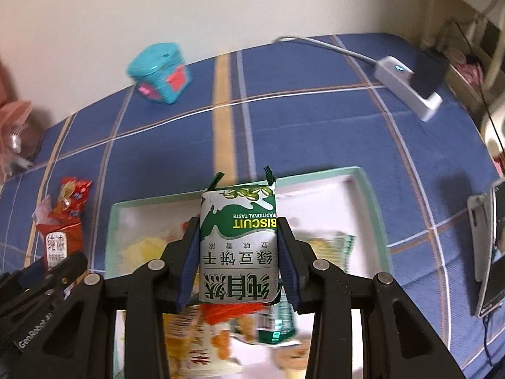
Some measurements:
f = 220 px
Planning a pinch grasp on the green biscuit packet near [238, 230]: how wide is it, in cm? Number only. 3.7
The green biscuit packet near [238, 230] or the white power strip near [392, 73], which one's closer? green biscuit packet
